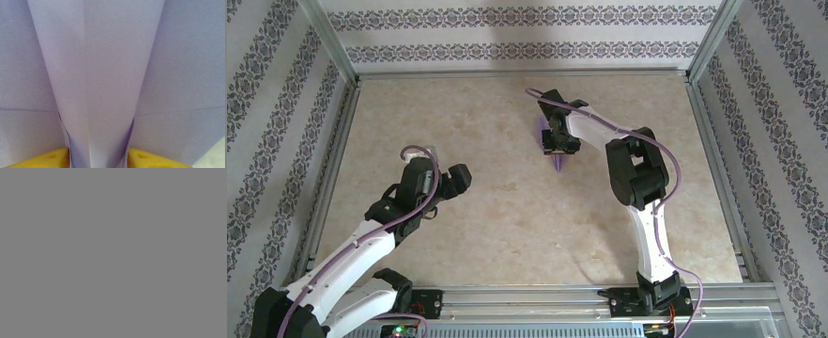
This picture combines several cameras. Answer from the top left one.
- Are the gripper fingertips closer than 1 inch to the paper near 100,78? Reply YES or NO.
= NO
